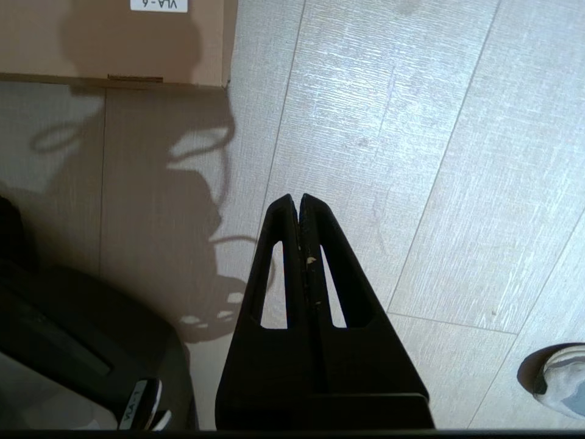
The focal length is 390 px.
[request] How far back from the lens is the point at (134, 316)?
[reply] 0.503 m
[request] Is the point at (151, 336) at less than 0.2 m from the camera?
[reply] no
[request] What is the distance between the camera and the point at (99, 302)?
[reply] 0.479 m
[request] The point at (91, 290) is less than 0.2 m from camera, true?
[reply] no
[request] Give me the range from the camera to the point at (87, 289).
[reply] 0.485 m
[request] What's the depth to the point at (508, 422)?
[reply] 0.647 m
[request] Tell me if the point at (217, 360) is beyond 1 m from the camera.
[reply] no
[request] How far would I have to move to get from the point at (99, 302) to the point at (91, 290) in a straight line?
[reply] 0.022 m
